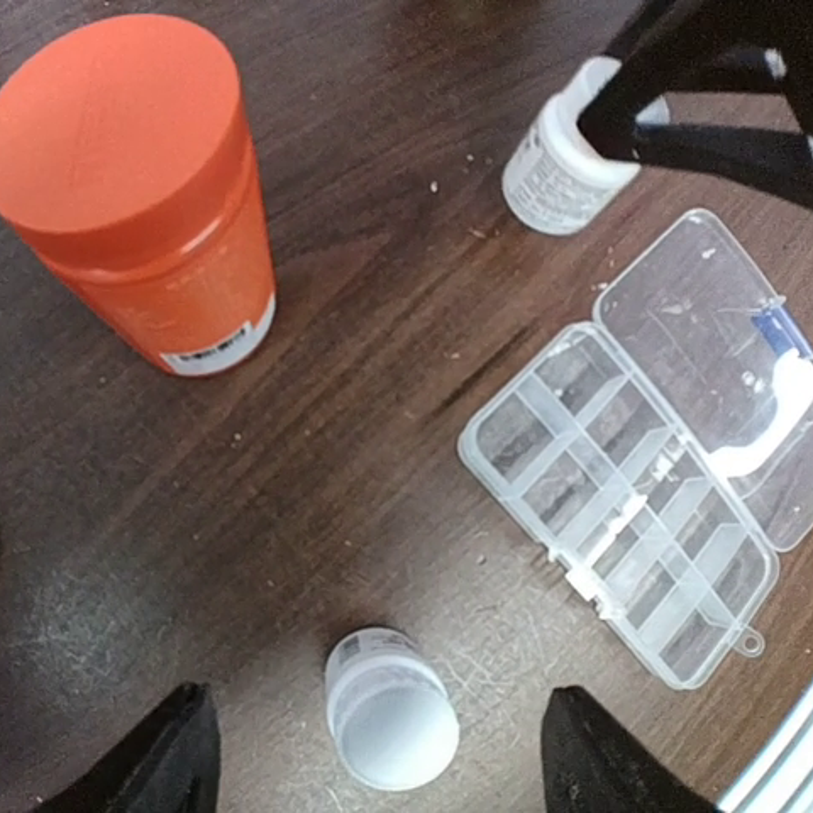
- Which has fewer pixel columns between it and the image's right edge: the small white bottle at (558, 182) or the orange bottle at (117, 153)?
- The small white bottle.
- If both were identical tools, which would look smaller to this wrist camera, the orange bottle at (117, 153) or the small white bottle at (558, 182)?
- The small white bottle.
- If I poke the orange bottle at (117, 153) on its right side, will it slide toward the centre of the photo?
- No.
- Which way, right or left, should the robot turn its wrist to bring the small white bottle at (558, 182) to the middle of the picture?
- Right.
- Does the orange bottle at (117, 153) miss out on being the less distant of it and the small white bottle at (558, 182) from the lens?
- No.
